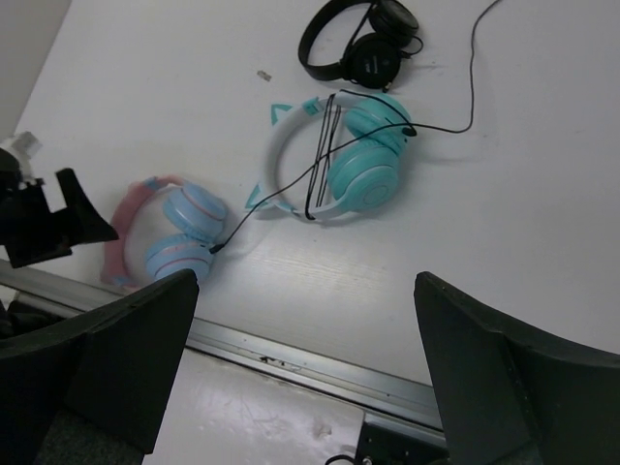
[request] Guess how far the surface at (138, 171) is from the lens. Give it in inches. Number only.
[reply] 24.8
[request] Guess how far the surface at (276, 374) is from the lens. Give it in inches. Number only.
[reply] 18.5
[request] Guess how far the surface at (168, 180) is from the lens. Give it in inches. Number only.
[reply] 23.2
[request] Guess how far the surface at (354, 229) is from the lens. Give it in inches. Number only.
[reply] 19.2
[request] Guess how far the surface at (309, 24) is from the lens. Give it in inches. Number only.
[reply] 22.6
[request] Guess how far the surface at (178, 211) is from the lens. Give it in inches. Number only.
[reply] 19.3
